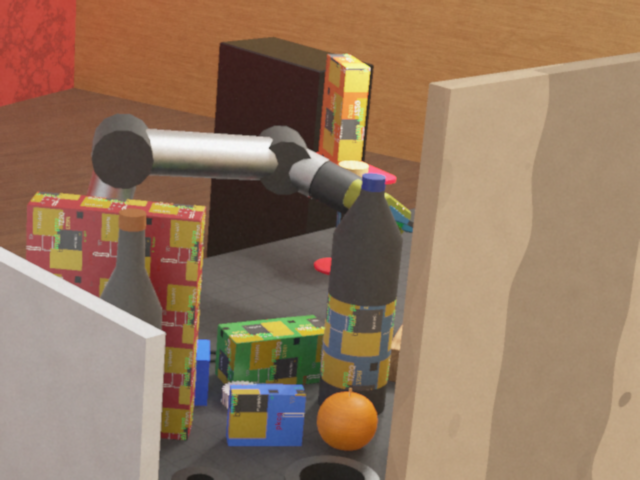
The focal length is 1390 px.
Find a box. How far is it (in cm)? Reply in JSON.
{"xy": [270, 351], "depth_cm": 181.5}
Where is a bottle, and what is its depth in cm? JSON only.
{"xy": [362, 298], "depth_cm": 171.7}
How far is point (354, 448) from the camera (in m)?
1.669
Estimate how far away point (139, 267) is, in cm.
153.9
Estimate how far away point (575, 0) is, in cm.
507.8
